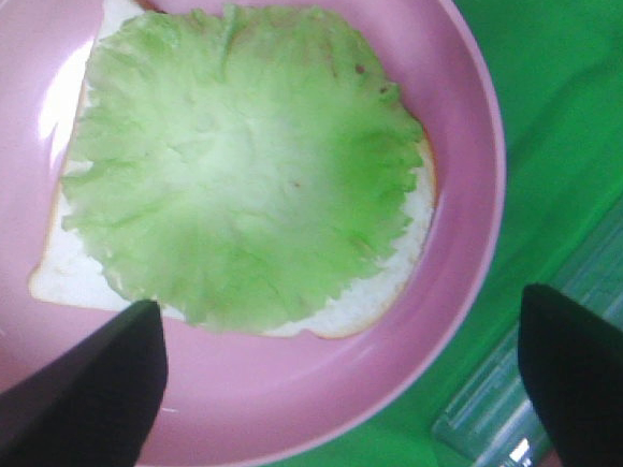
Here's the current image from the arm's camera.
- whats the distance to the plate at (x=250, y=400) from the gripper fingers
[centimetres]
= 12.1
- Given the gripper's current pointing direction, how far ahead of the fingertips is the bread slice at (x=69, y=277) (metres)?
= 0.062
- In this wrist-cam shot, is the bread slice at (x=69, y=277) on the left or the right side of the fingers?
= left
